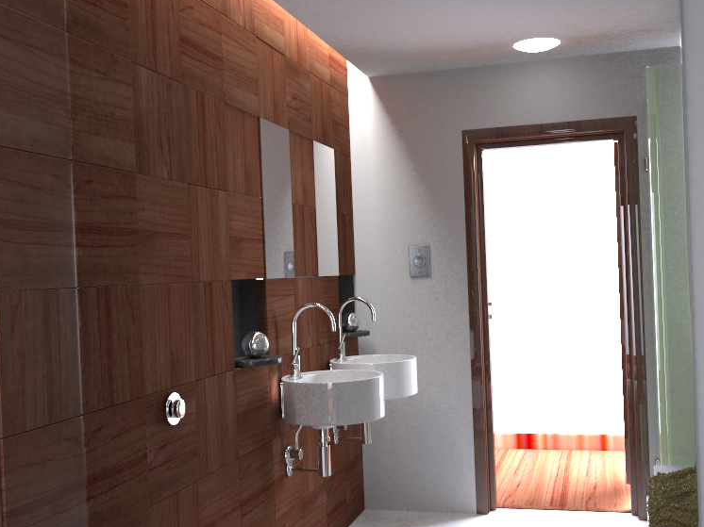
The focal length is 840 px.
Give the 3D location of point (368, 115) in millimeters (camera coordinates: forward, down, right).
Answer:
(1889, -333, 37)

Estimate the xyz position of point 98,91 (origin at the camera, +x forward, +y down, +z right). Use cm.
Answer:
(209, -42, -62)

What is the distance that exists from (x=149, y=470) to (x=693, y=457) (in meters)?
1.25

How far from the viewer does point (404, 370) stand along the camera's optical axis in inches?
73.4

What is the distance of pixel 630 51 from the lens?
1729 mm

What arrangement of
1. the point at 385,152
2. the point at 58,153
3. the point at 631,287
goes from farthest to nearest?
the point at 58,153 → the point at 385,152 → the point at 631,287

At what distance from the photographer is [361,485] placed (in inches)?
74.5

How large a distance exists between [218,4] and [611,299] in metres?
1.13

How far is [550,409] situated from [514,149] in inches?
22.2

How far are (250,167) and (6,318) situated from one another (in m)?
0.63

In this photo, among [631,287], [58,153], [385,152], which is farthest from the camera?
[58,153]

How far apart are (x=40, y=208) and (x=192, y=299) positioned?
41 centimetres

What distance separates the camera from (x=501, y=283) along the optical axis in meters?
1.80

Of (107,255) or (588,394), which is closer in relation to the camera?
(588,394)

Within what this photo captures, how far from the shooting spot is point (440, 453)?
184 cm

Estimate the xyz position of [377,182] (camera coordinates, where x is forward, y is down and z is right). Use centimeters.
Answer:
(188, -18, 6)

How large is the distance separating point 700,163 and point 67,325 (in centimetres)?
149

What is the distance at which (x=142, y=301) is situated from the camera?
205cm

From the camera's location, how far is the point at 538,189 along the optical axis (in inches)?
70.1

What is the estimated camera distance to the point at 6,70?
1.89m

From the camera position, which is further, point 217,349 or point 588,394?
point 217,349

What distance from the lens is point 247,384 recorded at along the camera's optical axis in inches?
77.7
